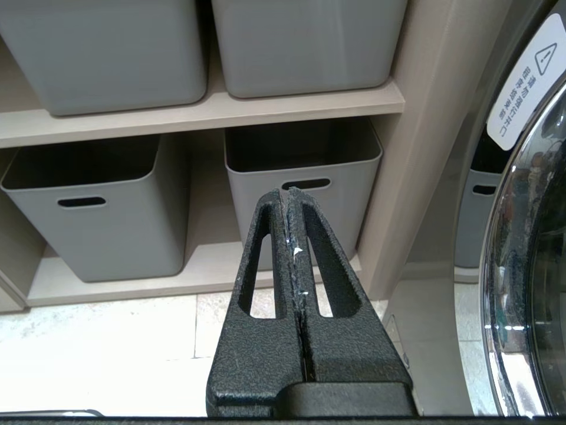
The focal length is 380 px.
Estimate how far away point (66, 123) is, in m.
0.53
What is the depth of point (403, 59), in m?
0.51
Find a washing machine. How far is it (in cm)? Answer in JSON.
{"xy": [542, 235], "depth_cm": 32.0}
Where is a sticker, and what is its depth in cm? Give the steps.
Pixel: (544, 59)
Opposite edges: (491, 137), (564, 30)
Apparent size = √((564 − 491)² + (137 − 30)²) = 130 px
Real size ≈ 9.5 cm
Depth = focal length × real size ÷ apparent size = 380 × 9.5 ÷ 130 = 27.8 cm
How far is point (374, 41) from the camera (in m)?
0.48
